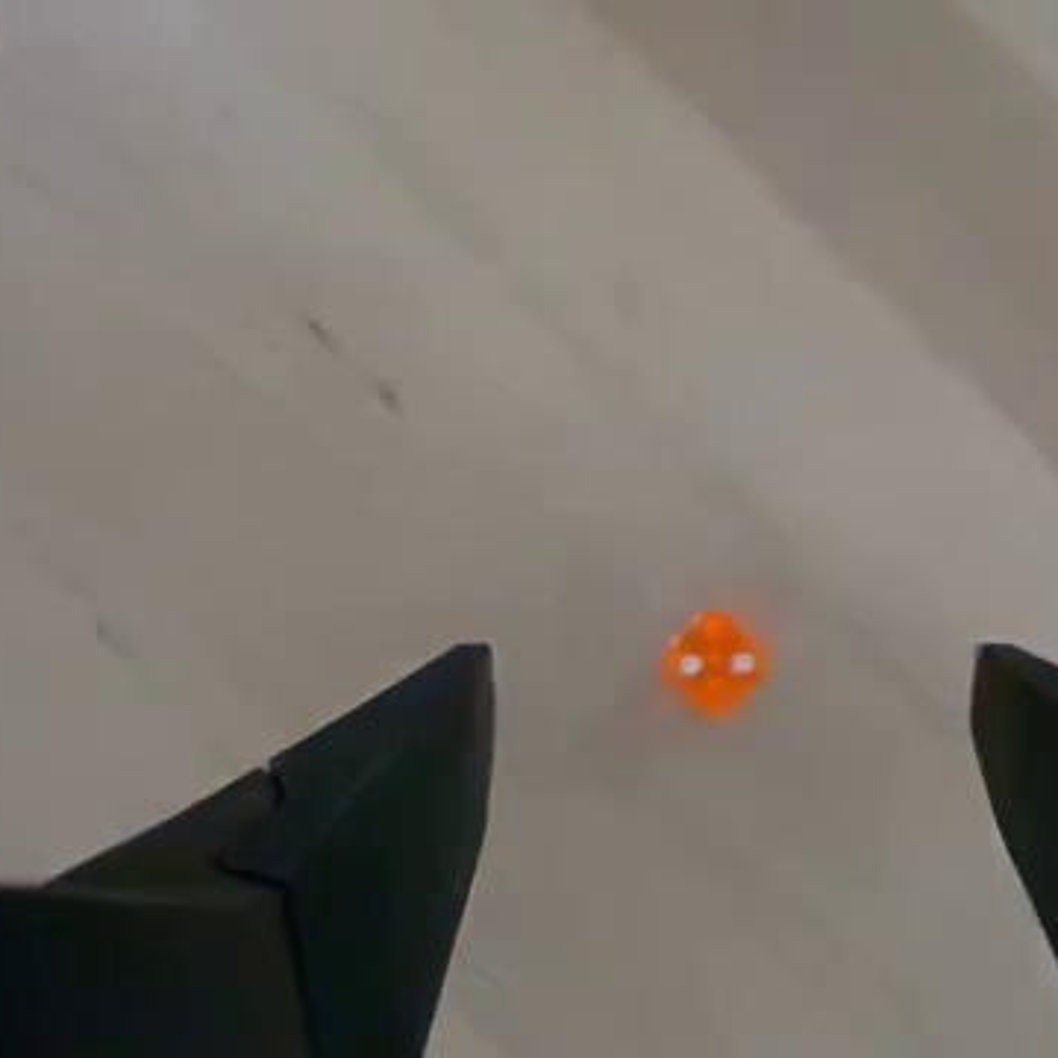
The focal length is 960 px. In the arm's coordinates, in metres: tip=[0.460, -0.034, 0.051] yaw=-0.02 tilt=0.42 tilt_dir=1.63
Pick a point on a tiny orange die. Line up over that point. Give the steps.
Tiny orange die: pixel (718, 662)
Where the gripper would land: (730, 651)
Gap right in the picture ≈ -0.002 m
Gap up in the picture ≈ -0.002 m
Picture right, in the arm's axes = (cos(yaw), sin(yaw)) = (cos(-0.02), sin(-0.02)) = (1.000, -0.020)
Picture up, in the arm's axes = (-sin(yaw), cos(yaw)) = (0.020, 1.000)
Move = gap right × picture right + gap up × picture up = -0.002 × (1.000, -0.020) + (-0.002) × (0.020, 1.000) = (-0.002, -0.002) m
Target = tip + move = (0.460, -0.034) + (-0.002, -0.002) = (0.458, -0.036) m
Distance to move = √((-0.002)² + (-0.002)²) = 0.003 m
Lined up before the move (within 0.02 m)? 0.003 < 0.02, so yes
